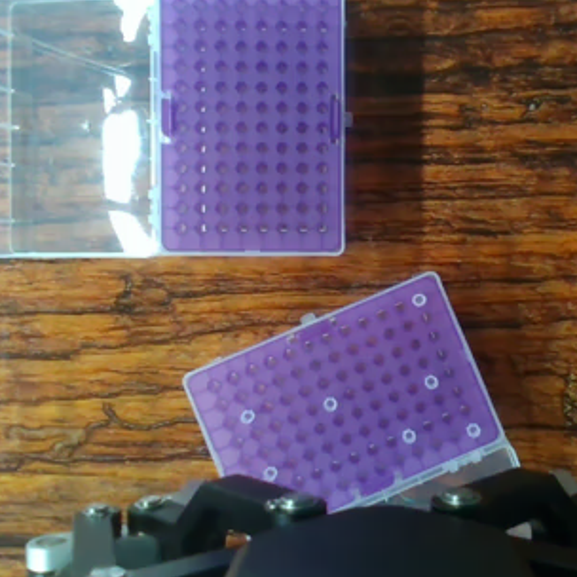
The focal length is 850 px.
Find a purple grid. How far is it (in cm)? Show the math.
Location: (374, 363)
Endpoints: (216, 461), (468, 354)
Size in pixels = √((468 − 216)² + (461 − 354)²) = 274 px
Real size ≈ 12.1 cm
Distance from the camera = focal length × real size / size in pixels = 850 × 12.1 / 274 = 37.5 cm
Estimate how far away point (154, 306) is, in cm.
42.3
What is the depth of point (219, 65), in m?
0.382
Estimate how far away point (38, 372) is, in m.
0.422
